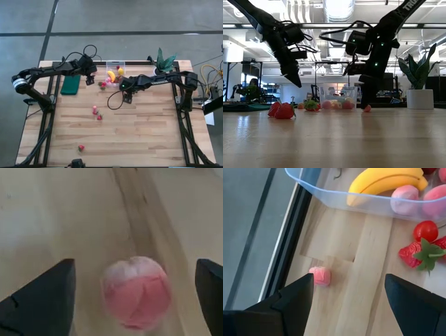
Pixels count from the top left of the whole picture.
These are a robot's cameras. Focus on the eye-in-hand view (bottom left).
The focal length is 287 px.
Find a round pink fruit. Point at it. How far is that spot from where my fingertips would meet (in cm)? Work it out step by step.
Where the fingertips would meet: pixel (145, 272), depth ≈ 10.9 cm
Round pink fruit: pixel (136, 293), depth ≈ 10.3 cm
Forward = object depth − fingertip depth = 10.3 − 10.9 = -0.6 cm
Right of the fingertips ≈ -0.4 cm
Down from the fingertips ≈ 0.7 cm
Distance = √(forward² + right² + down²) = √((-0.6)² + (-0.4)² + 0.7²) = 1.0 cm
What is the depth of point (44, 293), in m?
0.075
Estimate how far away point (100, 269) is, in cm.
12.1
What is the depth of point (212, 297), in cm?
9.3
